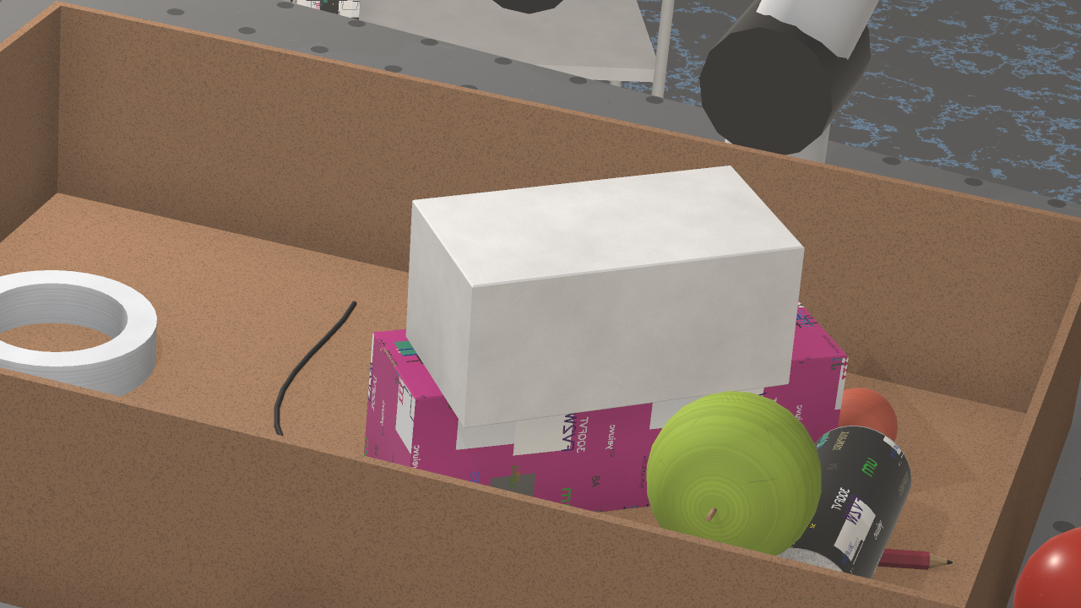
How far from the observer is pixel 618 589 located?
1.326 m

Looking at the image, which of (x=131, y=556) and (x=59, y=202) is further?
(x=59, y=202)

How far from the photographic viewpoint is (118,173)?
70.45 inches

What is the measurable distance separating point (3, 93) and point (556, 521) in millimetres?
531

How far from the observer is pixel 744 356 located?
1.493 meters

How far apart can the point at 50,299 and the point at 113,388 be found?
0.288 ft

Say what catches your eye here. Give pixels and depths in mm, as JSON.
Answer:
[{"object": "box", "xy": [601, 294], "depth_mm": 1447}]

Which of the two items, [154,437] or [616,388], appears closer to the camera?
[154,437]

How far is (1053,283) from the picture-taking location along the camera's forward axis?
64.49 inches

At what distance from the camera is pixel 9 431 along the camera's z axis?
4.562 ft

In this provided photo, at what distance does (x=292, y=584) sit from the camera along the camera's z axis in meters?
1.378

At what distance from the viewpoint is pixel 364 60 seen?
6.649ft

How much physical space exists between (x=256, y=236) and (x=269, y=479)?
0.439m

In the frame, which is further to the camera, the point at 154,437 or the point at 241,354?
the point at 241,354

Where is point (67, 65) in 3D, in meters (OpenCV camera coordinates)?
(-0.269, -0.135, 1.770)

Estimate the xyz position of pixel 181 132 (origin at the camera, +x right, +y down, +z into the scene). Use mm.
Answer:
(-203, -97, 1765)

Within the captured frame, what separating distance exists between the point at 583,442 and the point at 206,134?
35.8 cm

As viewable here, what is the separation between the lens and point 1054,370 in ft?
4.822
